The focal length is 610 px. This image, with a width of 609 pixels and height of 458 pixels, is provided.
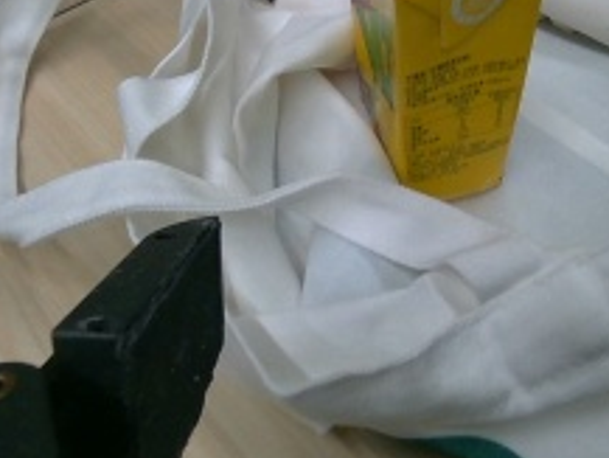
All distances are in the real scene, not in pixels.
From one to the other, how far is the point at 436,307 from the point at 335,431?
0.059 meters

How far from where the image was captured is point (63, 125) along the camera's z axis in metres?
0.273

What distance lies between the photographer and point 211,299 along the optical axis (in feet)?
0.312

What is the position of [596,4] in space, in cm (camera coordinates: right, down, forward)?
(12.5, -9.7, 24.8)

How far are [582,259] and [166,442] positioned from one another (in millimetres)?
120

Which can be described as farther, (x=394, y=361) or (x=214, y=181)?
(x=214, y=181)

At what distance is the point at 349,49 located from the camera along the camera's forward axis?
238 mm

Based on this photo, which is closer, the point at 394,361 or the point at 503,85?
the point at 394,361

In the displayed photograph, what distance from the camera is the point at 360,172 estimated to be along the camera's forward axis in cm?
21.9

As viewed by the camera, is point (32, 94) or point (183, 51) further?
point (32, 94)

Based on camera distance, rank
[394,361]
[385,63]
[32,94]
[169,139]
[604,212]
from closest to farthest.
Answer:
[394,361]
[385,63]
[169,139]
[604,212]
[32,94]

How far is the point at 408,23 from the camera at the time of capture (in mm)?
152

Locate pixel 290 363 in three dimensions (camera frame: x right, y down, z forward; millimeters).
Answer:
(-3, 36, 168)

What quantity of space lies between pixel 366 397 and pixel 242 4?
0.190 m

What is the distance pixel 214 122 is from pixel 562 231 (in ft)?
0.436

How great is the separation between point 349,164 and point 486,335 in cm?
9.0

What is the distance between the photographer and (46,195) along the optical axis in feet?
0.659

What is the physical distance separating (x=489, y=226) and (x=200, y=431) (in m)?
0.110

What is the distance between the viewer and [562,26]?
0.271m

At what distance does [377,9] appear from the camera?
0.558ft

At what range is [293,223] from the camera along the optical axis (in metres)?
0.210

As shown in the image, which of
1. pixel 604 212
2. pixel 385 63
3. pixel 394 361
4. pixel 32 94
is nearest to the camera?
pixel 394 361

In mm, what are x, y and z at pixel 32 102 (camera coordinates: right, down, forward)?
(-120, -56, 280)
